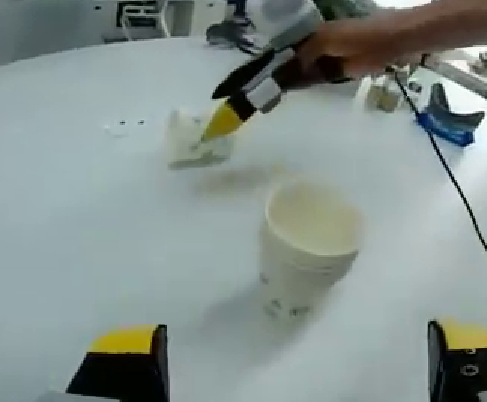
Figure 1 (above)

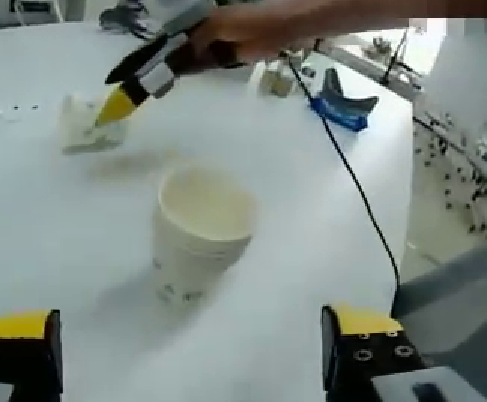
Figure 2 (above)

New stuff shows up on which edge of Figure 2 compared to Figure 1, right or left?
right
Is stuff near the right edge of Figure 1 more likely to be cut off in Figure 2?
no
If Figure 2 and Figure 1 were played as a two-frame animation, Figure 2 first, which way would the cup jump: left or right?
right
